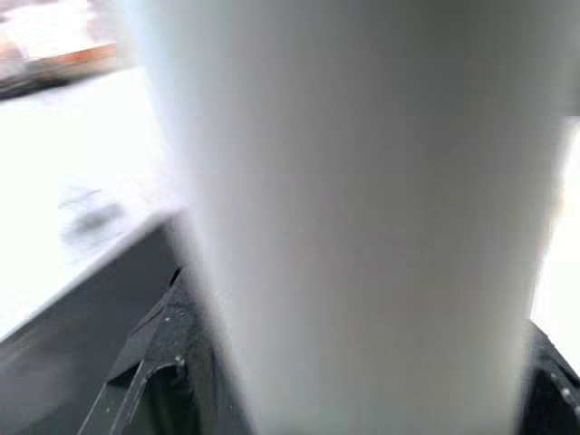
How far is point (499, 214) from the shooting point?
65 millimetres

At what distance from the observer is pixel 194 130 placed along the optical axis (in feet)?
0.238

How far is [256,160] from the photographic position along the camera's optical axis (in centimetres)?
6.7

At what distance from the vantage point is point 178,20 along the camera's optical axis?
0.065m

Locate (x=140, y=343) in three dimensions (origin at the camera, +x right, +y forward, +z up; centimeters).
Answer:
(-2.7, 6.7, -2.4)

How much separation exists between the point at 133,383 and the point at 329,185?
0.152ft

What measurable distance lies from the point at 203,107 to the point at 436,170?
43mm

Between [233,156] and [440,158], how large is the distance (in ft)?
0.120

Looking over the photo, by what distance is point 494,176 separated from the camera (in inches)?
2.45

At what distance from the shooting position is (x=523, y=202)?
0.212 feet

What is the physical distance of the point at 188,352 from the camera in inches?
2.61

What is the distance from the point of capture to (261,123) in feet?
0.207

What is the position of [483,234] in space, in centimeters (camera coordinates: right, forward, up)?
(3.4, 6.5, -0.4)

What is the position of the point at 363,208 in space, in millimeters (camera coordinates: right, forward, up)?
(13, 65, 1)

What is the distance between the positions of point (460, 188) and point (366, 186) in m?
0.016

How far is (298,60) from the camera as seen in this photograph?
56 mm

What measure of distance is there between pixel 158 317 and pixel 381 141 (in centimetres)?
5.4
